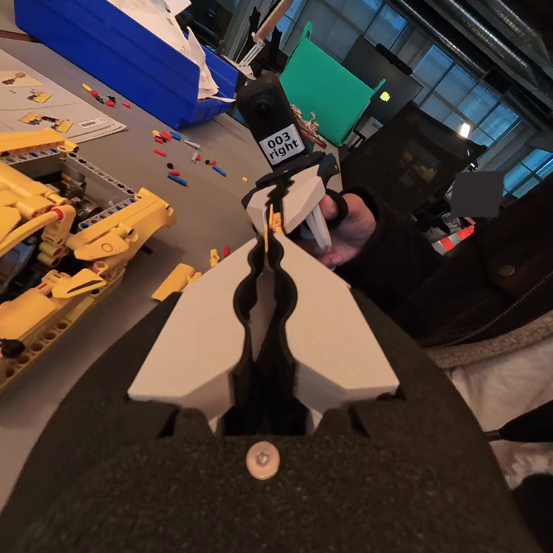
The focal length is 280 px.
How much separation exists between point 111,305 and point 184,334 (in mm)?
142

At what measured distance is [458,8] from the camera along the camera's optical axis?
4.201 m

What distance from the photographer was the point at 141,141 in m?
0.360

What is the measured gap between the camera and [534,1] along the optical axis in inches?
141.23

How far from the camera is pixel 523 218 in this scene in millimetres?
291

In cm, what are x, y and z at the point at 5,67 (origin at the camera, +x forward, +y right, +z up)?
(30.3, -30.9, 23.9)

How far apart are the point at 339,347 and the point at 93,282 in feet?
0.446

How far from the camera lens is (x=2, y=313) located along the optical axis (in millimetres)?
119

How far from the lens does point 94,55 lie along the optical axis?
15.41 inches

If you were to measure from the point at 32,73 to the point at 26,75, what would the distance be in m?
0.021

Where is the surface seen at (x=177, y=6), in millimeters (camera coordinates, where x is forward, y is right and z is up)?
(483, -180, 490)

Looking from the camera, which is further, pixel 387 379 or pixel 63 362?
pixel 63 362

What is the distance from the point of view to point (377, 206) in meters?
0.343

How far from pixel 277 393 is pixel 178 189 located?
25.7cm

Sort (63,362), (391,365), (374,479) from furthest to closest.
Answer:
(63,362), (391,365), (374,479)

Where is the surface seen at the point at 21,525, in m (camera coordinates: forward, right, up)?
(0.046, -0.041, -0.040)

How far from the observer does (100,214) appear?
0.590 ft

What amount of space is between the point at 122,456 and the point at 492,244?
370 millimetres

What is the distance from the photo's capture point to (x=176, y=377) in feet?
0.224

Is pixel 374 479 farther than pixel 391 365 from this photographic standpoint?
No

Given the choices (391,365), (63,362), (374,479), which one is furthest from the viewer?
(63,362)

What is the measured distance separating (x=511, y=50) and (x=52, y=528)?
21.664 ft
